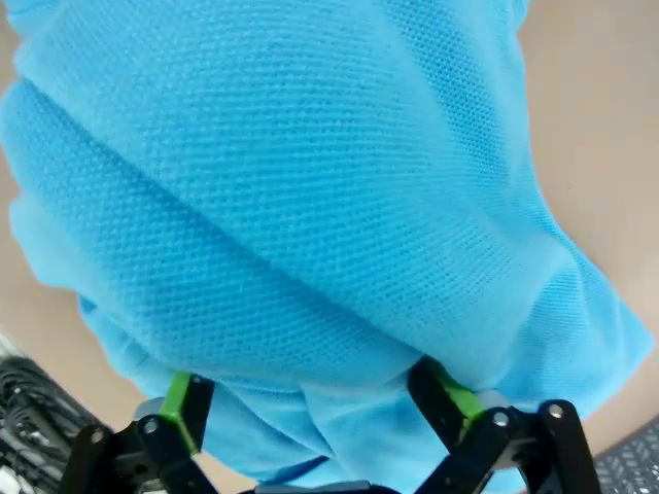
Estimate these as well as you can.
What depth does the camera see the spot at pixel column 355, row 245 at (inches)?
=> ~3.2 inches.
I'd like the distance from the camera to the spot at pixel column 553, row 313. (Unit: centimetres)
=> ~12.8 centimetres.
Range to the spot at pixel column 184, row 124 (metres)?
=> ~0.066 metres.
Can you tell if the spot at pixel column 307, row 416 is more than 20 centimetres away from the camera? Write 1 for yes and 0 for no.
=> 0
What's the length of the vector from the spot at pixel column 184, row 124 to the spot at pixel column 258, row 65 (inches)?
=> ~0.7 inches.
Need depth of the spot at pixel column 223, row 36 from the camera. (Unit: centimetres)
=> ~6.1 centimetres.
